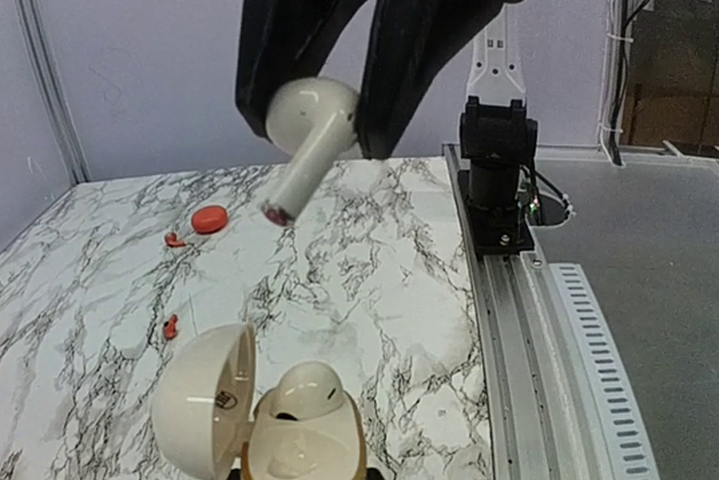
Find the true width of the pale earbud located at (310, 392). Something like 0.6 in.
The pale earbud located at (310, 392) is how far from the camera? Estimated at 3.7 in.
